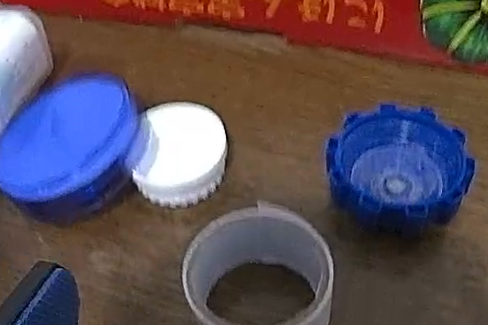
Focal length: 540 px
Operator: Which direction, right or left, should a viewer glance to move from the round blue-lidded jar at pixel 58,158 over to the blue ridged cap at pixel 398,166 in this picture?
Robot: right
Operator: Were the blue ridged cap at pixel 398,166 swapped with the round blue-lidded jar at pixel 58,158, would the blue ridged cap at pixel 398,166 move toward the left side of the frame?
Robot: yes
